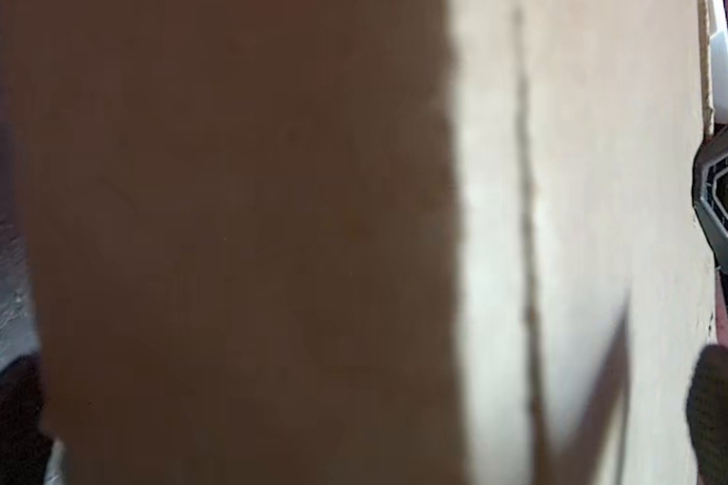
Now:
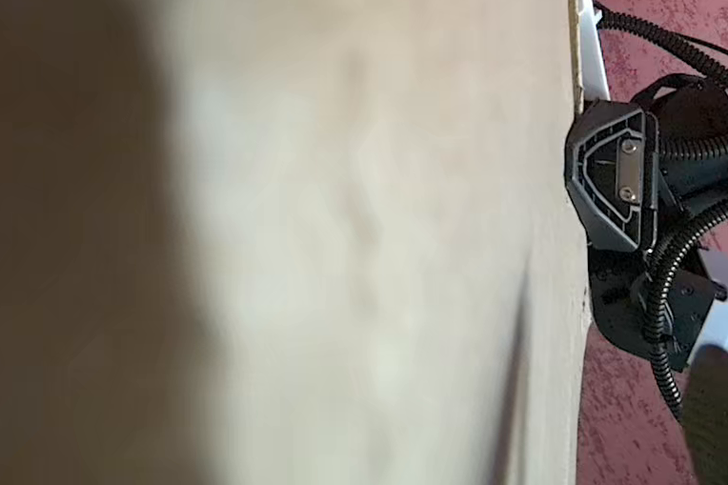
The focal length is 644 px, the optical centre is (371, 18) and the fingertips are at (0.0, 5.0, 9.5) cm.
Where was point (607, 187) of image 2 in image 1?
out of view
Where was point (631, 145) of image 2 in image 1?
out of view
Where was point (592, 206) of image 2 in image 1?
[721, 229]
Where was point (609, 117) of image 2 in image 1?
out of view
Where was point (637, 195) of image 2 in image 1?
out of view
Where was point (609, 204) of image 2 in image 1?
out of view
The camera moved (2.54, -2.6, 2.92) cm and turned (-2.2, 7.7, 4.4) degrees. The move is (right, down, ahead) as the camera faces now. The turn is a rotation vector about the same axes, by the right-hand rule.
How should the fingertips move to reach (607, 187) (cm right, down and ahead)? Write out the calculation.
Same point in image 1: out of view, so can't triangulate
Estimated depth: about 30.7 cm
Right of the camera: about 11.3 cm
Down from the camera: about 7.6 cm
From the fingertips = (right, down, depth) - fingertips = (11.3, 7.6, 30.7) - (0.0, 5.0, 9.5) = (11.3, 2.6, 21.2) cm
Between the fingers? no
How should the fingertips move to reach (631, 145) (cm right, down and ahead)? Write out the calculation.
Same point in image 1: out of view, so can't triangulate
Estimated depth: about 31.5 cm
Right of the camera: about 12.7 cm
Down from the camera: about 5.8 cm
From the fingertips = (right, down, depth) - fingertips = (12.7, 5.8, 31.5) - (0.0, 5.0, 9.5) = (12.7, 0.8, 22.0) cm
Between the fingers? no
